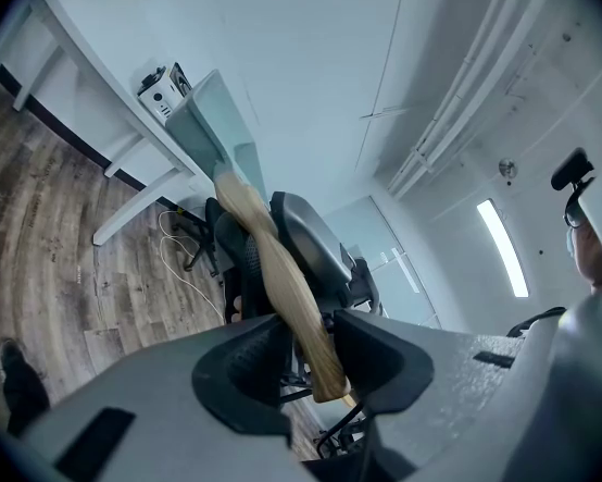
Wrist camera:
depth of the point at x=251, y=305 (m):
0.11
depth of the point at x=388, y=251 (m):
2.30
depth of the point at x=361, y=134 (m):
1.55
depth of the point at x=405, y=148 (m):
2.17
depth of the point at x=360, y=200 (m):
2.52
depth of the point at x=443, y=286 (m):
2.05
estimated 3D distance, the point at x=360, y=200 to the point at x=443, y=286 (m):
1.97
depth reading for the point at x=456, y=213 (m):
1.90
